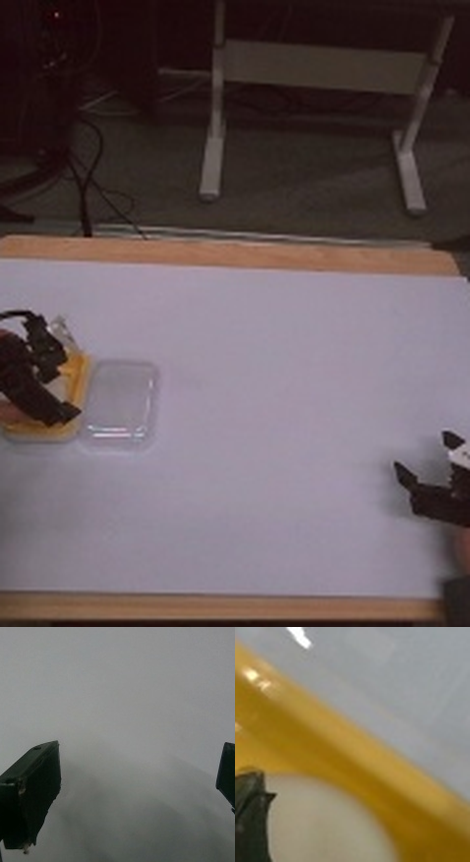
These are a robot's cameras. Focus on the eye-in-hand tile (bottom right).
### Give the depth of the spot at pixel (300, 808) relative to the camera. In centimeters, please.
Approx. 12.5 centimeters

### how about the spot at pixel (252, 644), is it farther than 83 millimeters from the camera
Yes

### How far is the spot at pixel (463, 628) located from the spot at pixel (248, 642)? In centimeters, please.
Approx. 7.1 centimeters

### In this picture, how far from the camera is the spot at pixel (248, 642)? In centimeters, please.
Approx. 17.6 centimeters

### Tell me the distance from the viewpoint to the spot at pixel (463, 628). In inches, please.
Approx. 6.7 inches

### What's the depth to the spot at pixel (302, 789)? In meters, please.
Approx. 0.127 meters

